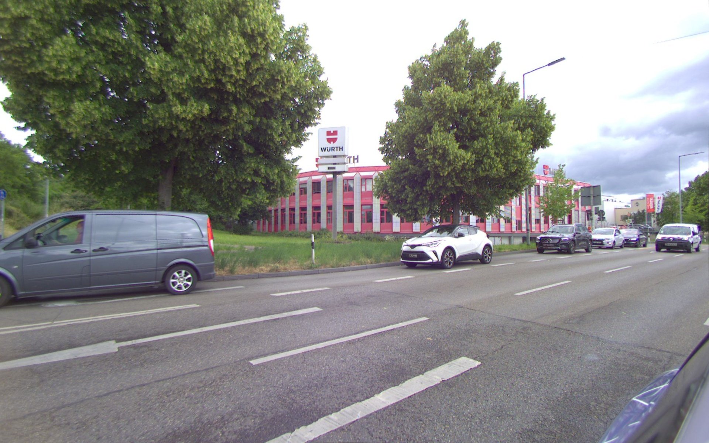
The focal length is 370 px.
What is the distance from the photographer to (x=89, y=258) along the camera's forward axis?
7317 mm

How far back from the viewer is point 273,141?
11290mm

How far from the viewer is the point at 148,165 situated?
1146 centimetres

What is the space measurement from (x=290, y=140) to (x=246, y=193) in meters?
2.82

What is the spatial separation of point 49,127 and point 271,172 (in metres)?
5.96

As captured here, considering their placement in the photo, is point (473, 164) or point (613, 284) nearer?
point (613, 284)

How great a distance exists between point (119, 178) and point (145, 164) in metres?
1.12

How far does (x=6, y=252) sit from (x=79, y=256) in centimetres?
111

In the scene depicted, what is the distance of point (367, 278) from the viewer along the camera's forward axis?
9674mm

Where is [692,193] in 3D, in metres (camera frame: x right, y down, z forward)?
(53.31, -3.49, 56.95)

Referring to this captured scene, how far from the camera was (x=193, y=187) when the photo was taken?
14626 mm

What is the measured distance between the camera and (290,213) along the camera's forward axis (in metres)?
56.2

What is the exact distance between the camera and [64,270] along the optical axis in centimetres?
714

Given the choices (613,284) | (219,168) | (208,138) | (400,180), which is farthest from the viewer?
(400,180)

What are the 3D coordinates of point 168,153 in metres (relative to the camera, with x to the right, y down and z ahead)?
(-5.37, -1.82, 10.85)

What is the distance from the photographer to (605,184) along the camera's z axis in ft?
108

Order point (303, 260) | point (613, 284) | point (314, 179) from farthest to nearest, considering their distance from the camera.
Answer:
point (314, 179) → point (303, 260) → point (613, 284)

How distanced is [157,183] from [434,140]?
36.9 ft

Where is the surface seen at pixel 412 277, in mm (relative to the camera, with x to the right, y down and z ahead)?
(1687, 1564, 9837)

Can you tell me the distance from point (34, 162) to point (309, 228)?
33.1 m

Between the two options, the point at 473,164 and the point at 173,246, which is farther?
the point at 473,164

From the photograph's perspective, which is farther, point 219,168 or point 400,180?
point 400,180

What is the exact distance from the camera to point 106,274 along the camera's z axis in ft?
24.4
